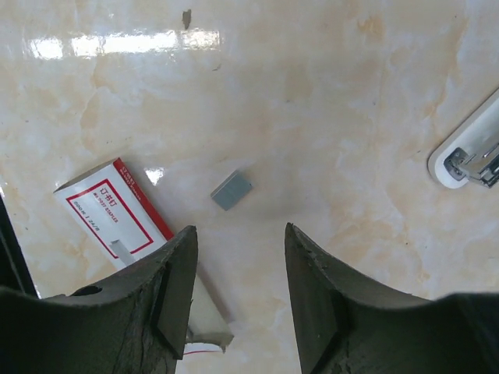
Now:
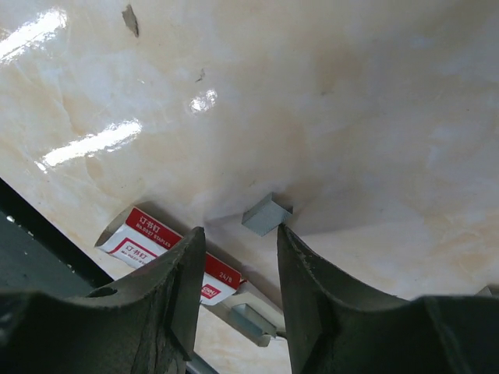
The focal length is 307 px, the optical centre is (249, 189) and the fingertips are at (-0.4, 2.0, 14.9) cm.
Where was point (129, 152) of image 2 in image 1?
[133, 110]
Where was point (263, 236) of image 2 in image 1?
[227, 211]
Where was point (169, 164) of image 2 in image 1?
[163, 128]
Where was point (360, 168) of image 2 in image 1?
[299, 160]
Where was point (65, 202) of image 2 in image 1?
[31, 148]
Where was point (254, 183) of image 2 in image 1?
[225, 159]
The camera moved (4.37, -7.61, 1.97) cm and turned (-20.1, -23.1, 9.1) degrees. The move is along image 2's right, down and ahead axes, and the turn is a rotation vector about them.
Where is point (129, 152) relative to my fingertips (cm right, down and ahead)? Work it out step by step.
Same point in image 1: (133, 110)
Lens distortion: small
Corrected for the turn = (133, 110) rotated by (20.1, 23.1, -9.1) degrees = (234, 2)
Parallax in y = 2 - 152 = -150 px
Pixels from centre = 2 - 189 = -187 px
Depth = (focal length * move down - pixels from centre * move ahead) / parallax = (307 * (-7.61) - (-187) * 1.97) / (-150) = (-2336.27 - (-368.39)) / (-150) = -1967.88 / (-150) = 13.1 cm
Right of the camera = (x - centre x) * depth / focal length = (129 - 249) * 13.1 / 307 = -5.1 cm
Down from the camera = (y - centre y) * depth / focal length = (152 - 189) * 13.1 / 307 = -1.6 cm
From the fingertips = (right, down, depth) - fingertips = (-5.1, -1.6, 13.1) - (-0.4, 2.0, 14.9) = (-4.7, -3.6, -1.8) cm
If I closed now, would that point be between the fingertips? no
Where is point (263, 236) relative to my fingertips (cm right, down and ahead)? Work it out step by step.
Same point in image 1: (227, 211)
Lens distortion: small
Corrected for the turn = (227, 211) rotated by (20.1, 23.1, -9.1) degrees = (352, 91)
Parallax in y = 91 - 236 = -145 px
Pixels from centre = 91 - 189 = -98 px
Depth = (focal length * move down - pixels from centre * move ahead) / parallax = (307 * (-7.61) - (-98) * 1.97) / (-145) = (-2336.27 - (-193.06)) / (-145) = -2143.21 / (-145) = 14.8 cm
Right of the camera = (x - centre x) * depth / focal length = (263 - 249) * 14.8 / 307 = 0.7 cm
Down from the camera = (y - centre y) * depth / focal length = (236 - 189) * 14.8 / 307 = 2.3 cm
From the fingertips = (right, down, depth) - fingertips = (0.7, 2.3, 14.8) - (-0.4, 2.0, 14.9) = (1.1, 0.3, -0.1) cm
If I closed now, would that point be between the fingertips? yes
